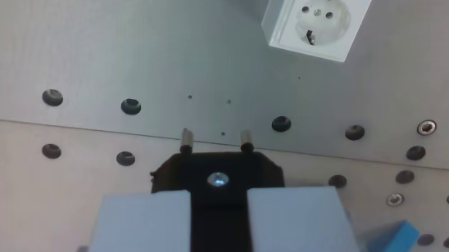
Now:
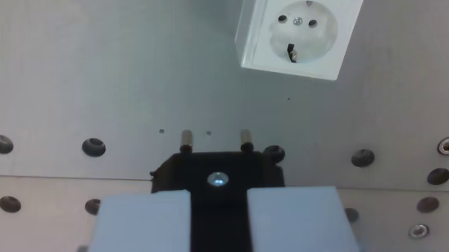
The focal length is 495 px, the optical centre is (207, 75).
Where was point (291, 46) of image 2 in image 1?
[309, 32]
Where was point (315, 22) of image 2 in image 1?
[331, 14]
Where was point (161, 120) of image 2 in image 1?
[191, 88]
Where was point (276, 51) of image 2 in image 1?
[299, 34]
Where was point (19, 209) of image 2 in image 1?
[59, 155]
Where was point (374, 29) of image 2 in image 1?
[375, 25]
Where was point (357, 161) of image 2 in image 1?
[350, 135]
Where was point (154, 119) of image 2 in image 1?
[185, 86]
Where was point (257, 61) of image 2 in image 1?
[283, 42]
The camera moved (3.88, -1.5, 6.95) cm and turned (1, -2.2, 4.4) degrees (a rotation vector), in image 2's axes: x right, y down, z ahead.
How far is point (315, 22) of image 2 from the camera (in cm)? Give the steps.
Match in image 1: (331, 14)
Lens distortion: small
Without the rotation = (331, 14) rotated by (-1, 2.2, -4.4) degrees = (346, 12)
Disparity in x = 346 - 315 = 31 px
Pixels from centre = 346 - 207 = 139 px
Depth = (focal length · move right - pixels from centre · move ahead) / disparity = (495 · 3.88 - 139 · 6.95) / 31 = (1920.6 - 966.05) / 31 = 954.55 / 31 = 30.8 cm
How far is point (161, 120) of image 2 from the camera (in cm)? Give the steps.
Match in image 1: (191, 88)
Lens distortion: small
Without the rotation = (191, 88) rotated by (-1, 2.2, -4.4) degrees = (211, 97)
Disparity in x = 211 - 161 = 50 px
Pixels from centre = 211 - 207 = 4 px
Depth = (focal length · move right - pixels from centre · move ahead) / disparity = (495 · 3.88 - 4 · 6.95) / 50 = (1920.6 - 27.8) / 50 = 1892.8 / 50 = 37.9 cm
